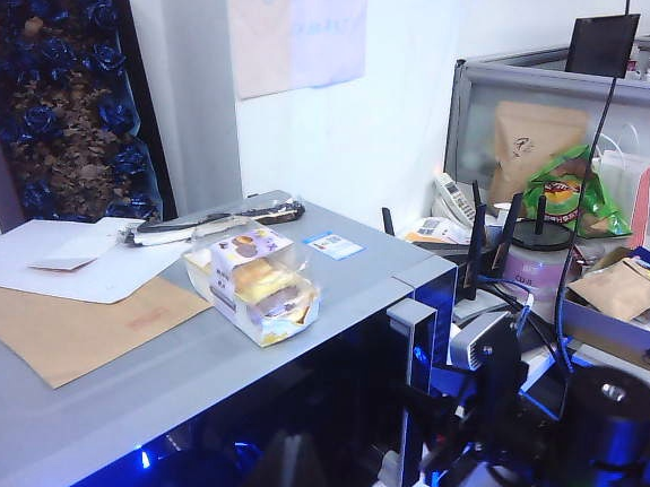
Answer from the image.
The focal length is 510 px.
The direct distance between point column 575, row 310 and the microwave located at column 140, row 392 works out to 0.725 metres.
From the lens, the microwave located at column 140, row 392 is about 0.375 metres away.
Comparing point column 444, row 42 and point column 104, row 436, the smaller distance from the camera belongs to point column 104, row 436.
